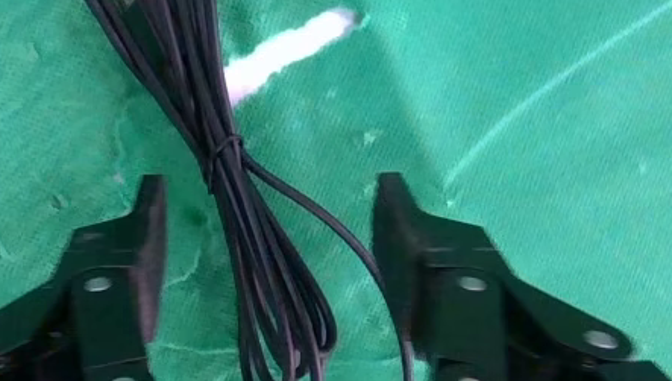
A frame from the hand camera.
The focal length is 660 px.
### How far off is the spot at [413, 116] from whoever took this picture?
18.6 centimeters

### In this picture, how far from the camera is the spot at [260, 99]?
17.4 centimeters

### At what distance from the camera does the spot at [628, 264] appear?
20.8 centimeters

